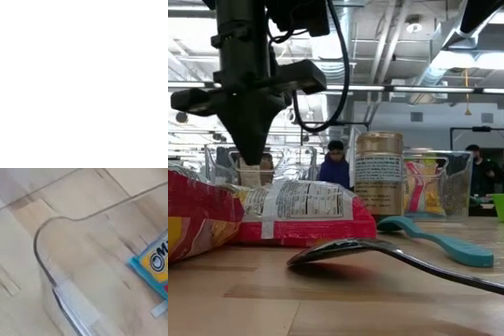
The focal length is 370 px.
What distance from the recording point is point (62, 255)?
421mm

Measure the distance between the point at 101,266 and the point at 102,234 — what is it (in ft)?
0.136

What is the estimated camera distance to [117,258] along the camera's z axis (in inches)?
16.89

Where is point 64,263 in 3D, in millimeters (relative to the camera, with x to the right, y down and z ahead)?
(-19, 12, 417)

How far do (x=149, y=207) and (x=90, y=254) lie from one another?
4.09 inches

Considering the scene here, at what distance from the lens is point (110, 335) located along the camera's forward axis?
38.5 centimetres

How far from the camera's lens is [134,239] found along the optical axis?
444mm

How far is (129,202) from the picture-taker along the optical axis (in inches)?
18.50

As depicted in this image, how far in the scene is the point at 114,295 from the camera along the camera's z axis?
16.01 inches

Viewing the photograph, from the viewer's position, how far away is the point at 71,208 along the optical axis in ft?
1.483

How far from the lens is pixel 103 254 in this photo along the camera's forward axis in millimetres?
429

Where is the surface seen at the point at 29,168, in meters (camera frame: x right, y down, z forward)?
(-0.051, -0.082, 0.402)

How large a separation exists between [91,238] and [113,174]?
0.101 meters

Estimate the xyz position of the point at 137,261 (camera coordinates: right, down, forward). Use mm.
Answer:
(59, 10, 415)

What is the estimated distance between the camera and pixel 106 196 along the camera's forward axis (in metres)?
0.468
